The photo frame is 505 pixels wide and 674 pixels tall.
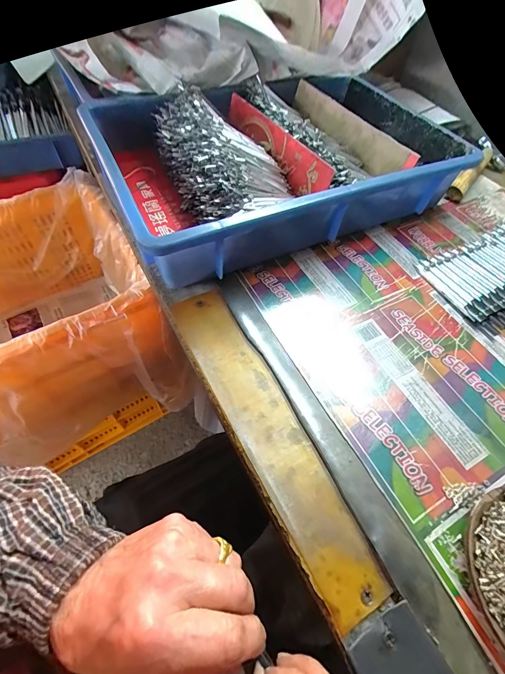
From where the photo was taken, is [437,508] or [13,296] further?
[13,296]

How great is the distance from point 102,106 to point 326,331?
1.278 feet

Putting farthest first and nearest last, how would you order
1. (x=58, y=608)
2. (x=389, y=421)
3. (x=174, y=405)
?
(x=174, y=405) > (x=389, y=421) > (x=58, y=608)

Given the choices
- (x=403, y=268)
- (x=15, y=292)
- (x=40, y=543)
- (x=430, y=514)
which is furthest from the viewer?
(x=15, y=292)

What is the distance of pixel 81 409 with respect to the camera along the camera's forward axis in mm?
611

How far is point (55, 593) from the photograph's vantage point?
6.79 inches

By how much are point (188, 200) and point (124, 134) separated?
132mm

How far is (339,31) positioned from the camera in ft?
1.393

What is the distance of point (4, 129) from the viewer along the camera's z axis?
2.473 feet

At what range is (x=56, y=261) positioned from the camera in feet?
2.269

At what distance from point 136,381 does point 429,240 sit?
0.563 metres

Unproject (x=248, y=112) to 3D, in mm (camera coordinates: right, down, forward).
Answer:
(-5, -293, 412)

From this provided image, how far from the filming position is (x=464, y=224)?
43.1cm

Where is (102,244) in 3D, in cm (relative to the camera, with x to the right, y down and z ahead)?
(-28.6, -17.5, 60.1)

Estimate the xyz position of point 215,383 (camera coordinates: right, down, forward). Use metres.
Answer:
(-0.033, 0.042, 0.281)

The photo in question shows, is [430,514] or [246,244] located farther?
[246,244]

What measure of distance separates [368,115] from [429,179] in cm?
20.2

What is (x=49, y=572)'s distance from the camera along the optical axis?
18.1cm

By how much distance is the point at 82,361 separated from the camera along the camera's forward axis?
0.523 meters

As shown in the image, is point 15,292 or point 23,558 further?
point 15,292

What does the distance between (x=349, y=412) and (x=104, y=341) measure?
15.97 inches

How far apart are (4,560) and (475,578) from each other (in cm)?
28.9

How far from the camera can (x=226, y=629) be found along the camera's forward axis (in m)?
0.156
